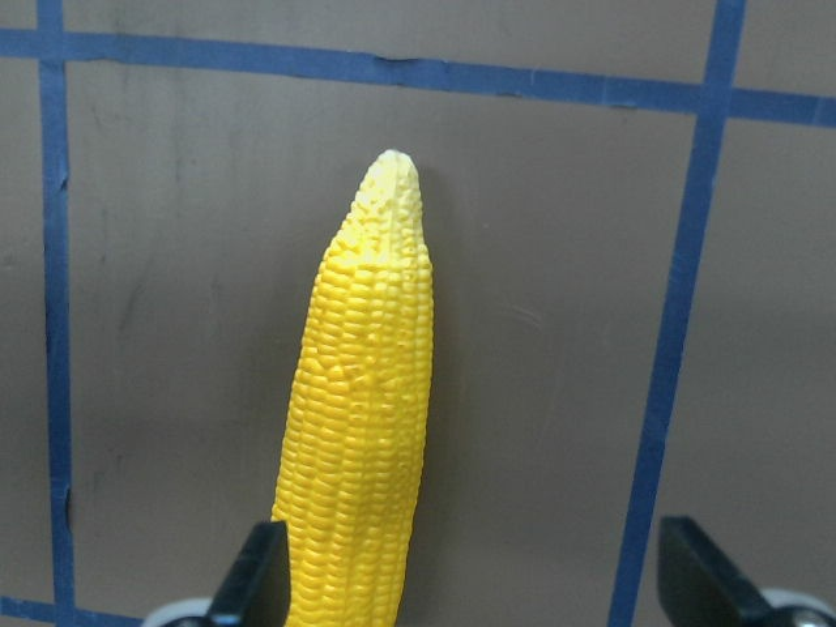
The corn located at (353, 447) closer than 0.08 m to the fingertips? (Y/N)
Y.

